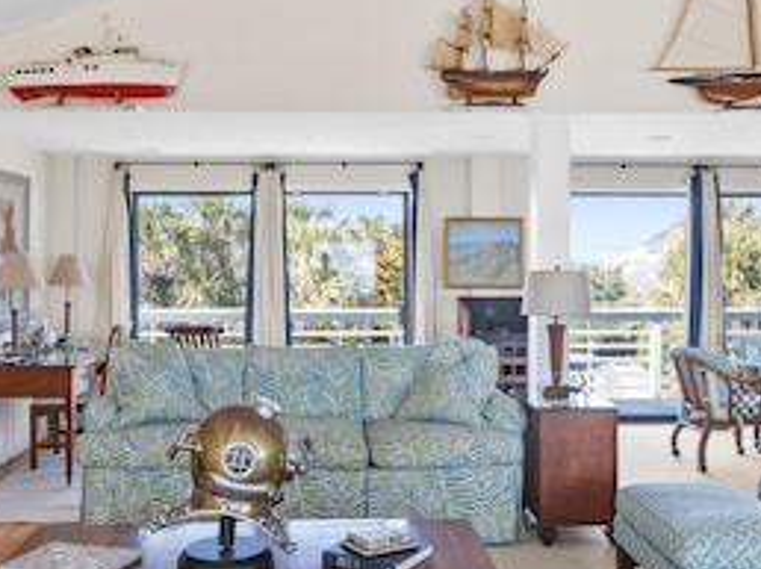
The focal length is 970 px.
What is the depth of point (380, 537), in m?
2.87
